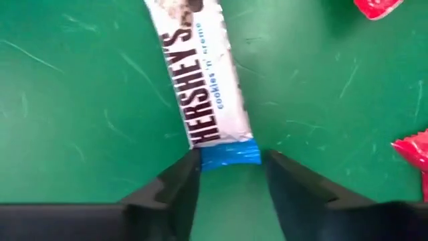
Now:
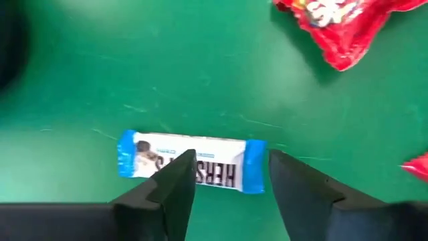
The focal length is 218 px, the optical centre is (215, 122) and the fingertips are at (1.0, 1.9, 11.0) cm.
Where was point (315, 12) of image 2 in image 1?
out of view
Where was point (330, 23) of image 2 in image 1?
out of view
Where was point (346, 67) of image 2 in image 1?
[377, 15]
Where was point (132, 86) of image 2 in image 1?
out of view
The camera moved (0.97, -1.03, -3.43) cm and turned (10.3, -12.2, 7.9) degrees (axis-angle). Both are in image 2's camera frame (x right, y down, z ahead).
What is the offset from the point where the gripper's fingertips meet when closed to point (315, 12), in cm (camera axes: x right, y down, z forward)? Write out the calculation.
Match in image 1: out of view, so can't triangulate
Depth by eye ≈ 12.2 cm
Right of the camera = (x − centre x) × depth ÷ focal length = (315 − 215) × 12.2 ÷ 218 = 5.6 cm
Down from the camera = (y − centre y) × depth ÷ focal length = (12 − 122) × 12.2 ÷ 218 = -6.2 cm
From the fingertips = (right, down, depth) − fingertips = (5.6, -6.2, 12.2) − (1.0, 1.9, 11.0) = (4.6, -8.1, 1.2) cm
Between the fingers? no
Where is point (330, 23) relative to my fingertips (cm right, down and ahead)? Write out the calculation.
Match in image 1: out of view, so can't triangulate
Depth by eye ≈ 12.0 cm
Right of the camera = (x − centre x) × depth ÷ focal length = (330 − 215) × 12.0 ÷ 218 = 6.3 cm
Down from the camera = (y − centre y) × depth ÷ focal length = (23 − 122) × 12.0 ÷ 218 = -5.4 cm
From the fingertips = (right, down, depth) − fingertips = (6.3, -5.4, 12.0) − (1.0, 1.9, 11.0) = (5.3, -7.3, 1.0) cm
Between the fingers? no
